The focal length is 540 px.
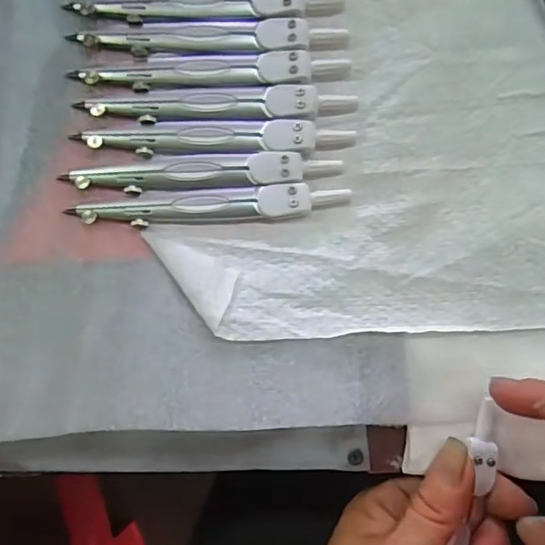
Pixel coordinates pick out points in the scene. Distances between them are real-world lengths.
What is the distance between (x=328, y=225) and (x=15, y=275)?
147 millimetres

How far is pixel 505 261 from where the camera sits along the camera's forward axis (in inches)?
9.66

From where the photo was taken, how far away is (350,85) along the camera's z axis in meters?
0.253

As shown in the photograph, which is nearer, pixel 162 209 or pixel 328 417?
pixel 328 417

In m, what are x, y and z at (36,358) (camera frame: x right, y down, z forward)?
(-0.101, 0.037, 0.231)

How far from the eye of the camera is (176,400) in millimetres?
214

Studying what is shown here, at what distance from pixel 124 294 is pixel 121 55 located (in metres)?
0.114

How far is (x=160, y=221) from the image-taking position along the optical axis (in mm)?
253

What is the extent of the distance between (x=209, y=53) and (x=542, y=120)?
6.21 inches

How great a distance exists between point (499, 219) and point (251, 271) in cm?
11.6

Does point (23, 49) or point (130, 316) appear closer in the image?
point (130, 316)

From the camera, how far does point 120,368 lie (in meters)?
0.217

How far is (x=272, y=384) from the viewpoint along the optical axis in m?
0.223

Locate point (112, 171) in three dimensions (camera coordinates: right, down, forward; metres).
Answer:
(-0.075, -0.048, 0.253)

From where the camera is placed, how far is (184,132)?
9.89 inches

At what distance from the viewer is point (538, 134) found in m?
0.249

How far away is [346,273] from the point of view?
23.9cm

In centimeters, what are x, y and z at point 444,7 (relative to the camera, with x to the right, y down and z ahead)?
(7.9, -12.1, 24.7)

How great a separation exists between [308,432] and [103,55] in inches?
7.96

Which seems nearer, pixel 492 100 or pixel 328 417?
pixel 328 417

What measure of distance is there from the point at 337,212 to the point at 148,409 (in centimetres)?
12.1
